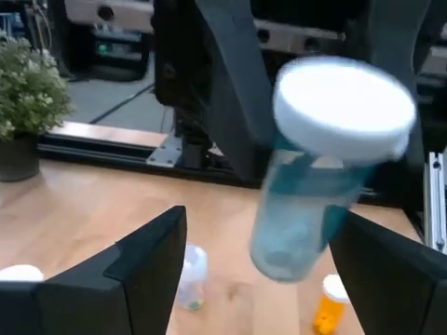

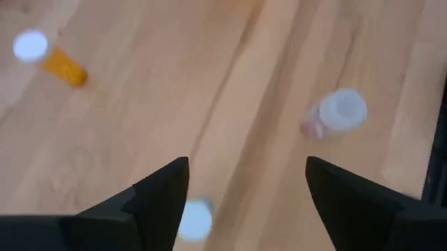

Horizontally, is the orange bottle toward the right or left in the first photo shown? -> Right
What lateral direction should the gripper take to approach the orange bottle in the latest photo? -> Left
